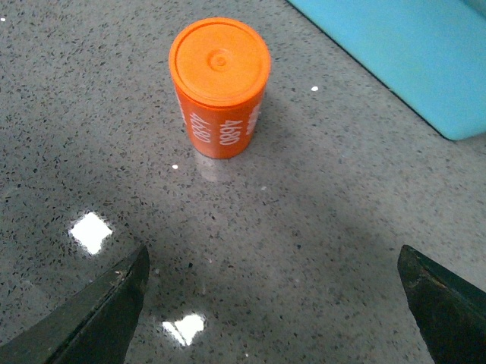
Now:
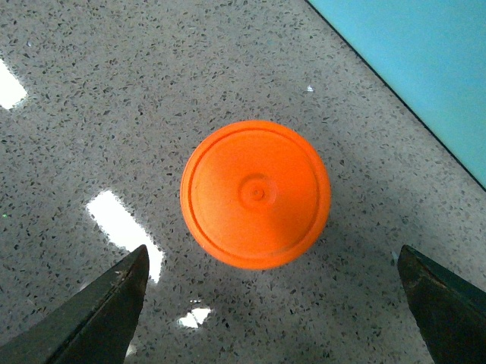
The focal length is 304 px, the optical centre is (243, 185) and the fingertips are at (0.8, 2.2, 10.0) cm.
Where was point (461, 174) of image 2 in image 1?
[386, 93]
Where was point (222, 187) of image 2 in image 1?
[196, 59]
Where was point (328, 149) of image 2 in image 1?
[281, 81]
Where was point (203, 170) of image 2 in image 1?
[182, 50]
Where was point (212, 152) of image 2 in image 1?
[187, 40]
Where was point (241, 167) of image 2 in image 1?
[207, 46]
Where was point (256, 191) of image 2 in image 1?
[219, 60]
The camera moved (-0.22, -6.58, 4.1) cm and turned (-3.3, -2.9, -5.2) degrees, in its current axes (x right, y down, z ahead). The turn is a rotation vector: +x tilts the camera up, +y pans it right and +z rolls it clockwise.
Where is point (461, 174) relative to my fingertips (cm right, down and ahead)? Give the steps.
Same point in image 1: (386, 93)
Lens distortion: small
With the camera's turn undone = (386, 93) rotated by (3.3, 2.9, 5.2) degrees = (417, 86)
Disparity in y = 86 − 174 = -88 px
Pixels from centre = 86 − 185 = -99 px
Depth = (focal length × move down − pixels from centre × move ahead) ÷ disparity = (304 × (-6.58) − (-99) × 4.1) ÷ (-88) = (-2000.32 − (-405.9)) ÷ (-88) = -1594.42 ÷ (-88) = 18.1 cm
Right of the camera ≈ 13.2 cm
Down from the camera ≈ -0.7 cm
Offset = (right, down, depth) − fingertips = (13.2, -0.7, 18.1) − (0.8, 2.2, 10.0) = (12.4, -2.9, 8.1) cm
If I closed now, would that point be between the fingertips? no
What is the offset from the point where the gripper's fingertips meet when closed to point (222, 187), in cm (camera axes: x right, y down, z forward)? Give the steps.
Same point in image 1: (196, 59)
Lens distortion: small
With the camera's turn undone = (196, 59) rotated by (3.3, 2.9, 5.2) degrees = (223, 36)
Disparity in y = 36 − 187 = -151 px
Pixels from centre = 36 − 185 = -149 px
Depth = (focal length × move down − pixels from centre × move ahead) ÷ disparity = (304 × (-6.58) − (-149) × 4.1) ÷ (-151) = (-2000.32 − (-610.9)) ÷ (-151) = -1389.42 ÷ (-151) = 9.2 cm
Right of the camera = (x − centre x) × depth ÷ focal length = (222 − 243) × 9.2 ÷ 304 = -0.6 cm
Down from the camera = (y − centre y) × depth ÷ focal length = (187 − 185) × 9.2 ÷ 304 = 0.1 cm
Offset = (right, down, depth) − fingertips = (-0.6, 0.1, 9.2) − (0.8, 2.2, 10.0) = (-1.4, -2.1, -0.8) cm
If I closed now, would that point be between the fingertips? no
